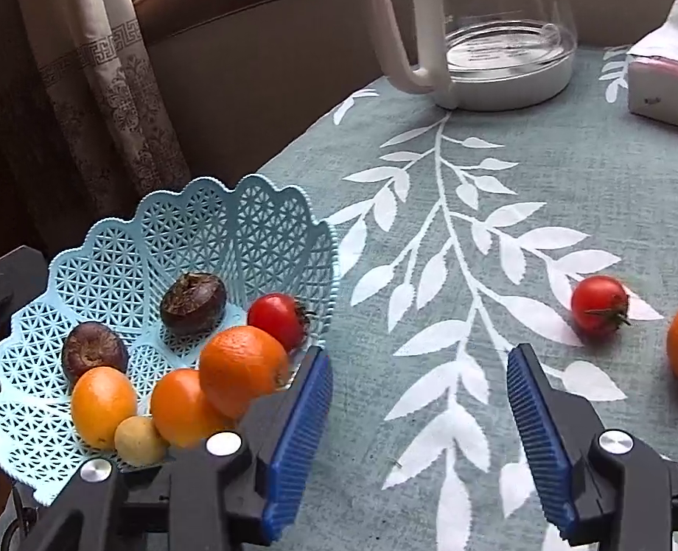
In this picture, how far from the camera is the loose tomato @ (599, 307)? 17.0 cm.
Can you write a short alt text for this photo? A robot gripper reaches over a table with a blue basket of fruit and a small red tomato beside it.
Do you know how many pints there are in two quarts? Four pints
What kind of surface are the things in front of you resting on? They are on a table covered with a grey-green cloth that has a white leaf pattern.
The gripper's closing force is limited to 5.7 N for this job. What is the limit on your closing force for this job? 5.7 N
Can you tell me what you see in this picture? I see my two blue-padded gripper fingers above a table, with a light blue lattice basket holding oranges, a tomato and some dark round fruits on the left, a red tomato on the right, and a clear container with a pale handle and base at the back.
